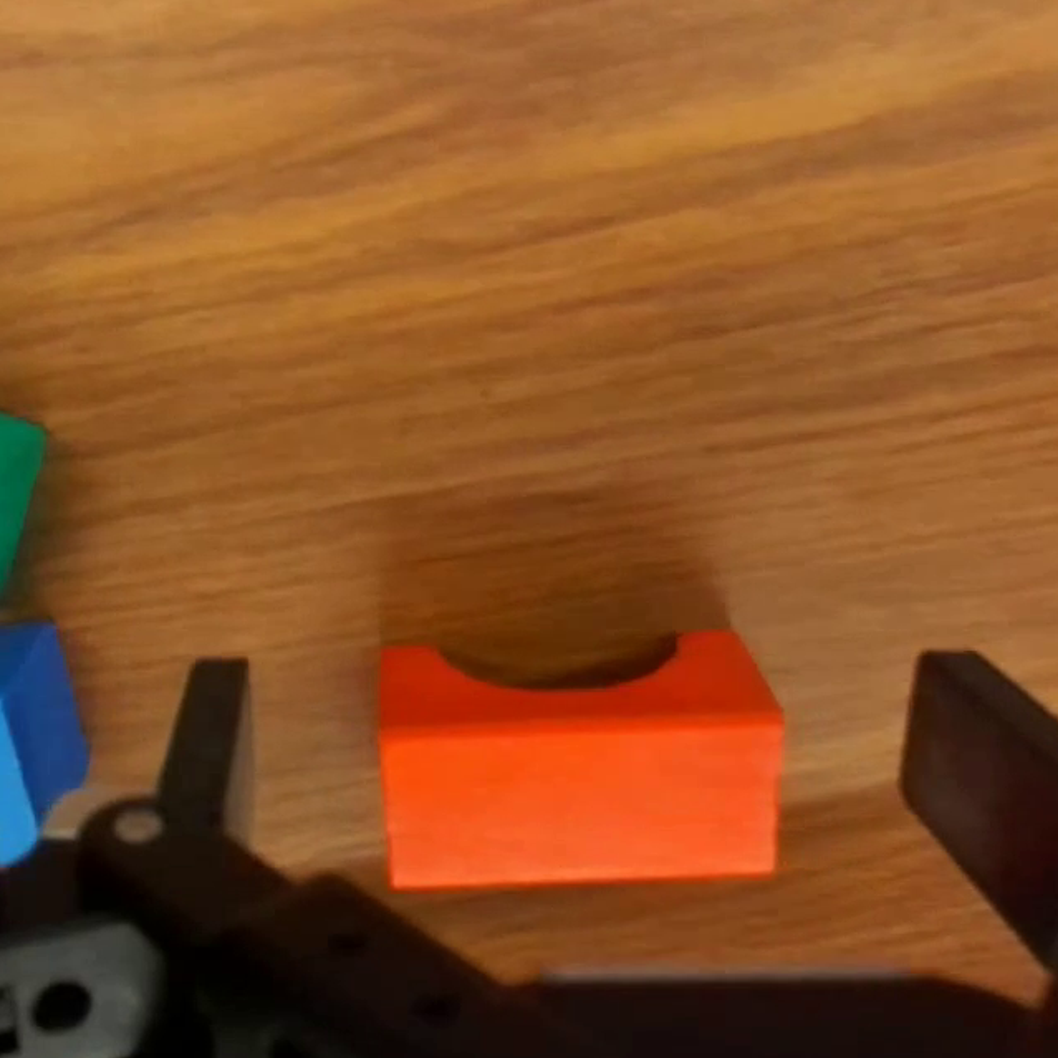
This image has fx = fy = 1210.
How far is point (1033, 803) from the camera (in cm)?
13.1
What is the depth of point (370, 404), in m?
0.194
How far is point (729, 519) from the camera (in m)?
0.199
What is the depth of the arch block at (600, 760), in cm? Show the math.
Actual span ≈ 6.1 cm
Endpoints: (379, 772), (783, 751)
Span in the image = sqrt((783 - 379)^2 + (772 - 751)^2) = 405 px
Depth = focal length * actual span / span in the image = 1210 * 6.1 / 405 = 18.2 cm
